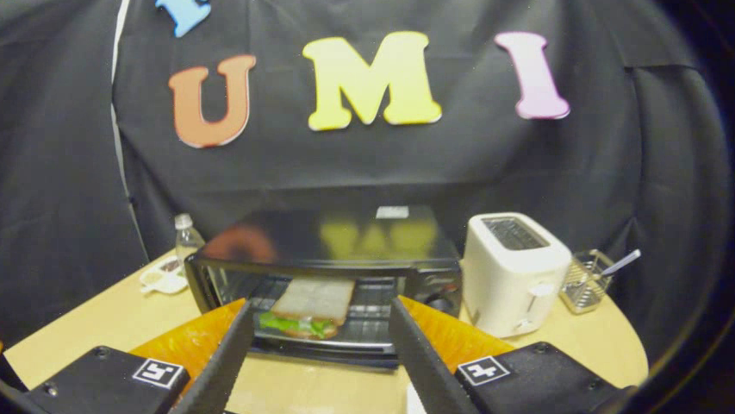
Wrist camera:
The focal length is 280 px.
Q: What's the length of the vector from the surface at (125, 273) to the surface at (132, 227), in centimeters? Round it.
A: 22 cm
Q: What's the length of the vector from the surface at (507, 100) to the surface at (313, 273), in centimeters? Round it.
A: 69 cm
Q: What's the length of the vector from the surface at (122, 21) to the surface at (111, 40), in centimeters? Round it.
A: 13 cm
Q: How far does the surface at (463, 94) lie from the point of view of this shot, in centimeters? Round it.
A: 64 cm
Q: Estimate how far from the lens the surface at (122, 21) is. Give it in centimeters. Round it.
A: 46 cm
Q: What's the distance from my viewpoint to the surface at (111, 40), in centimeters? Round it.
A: 44 cm
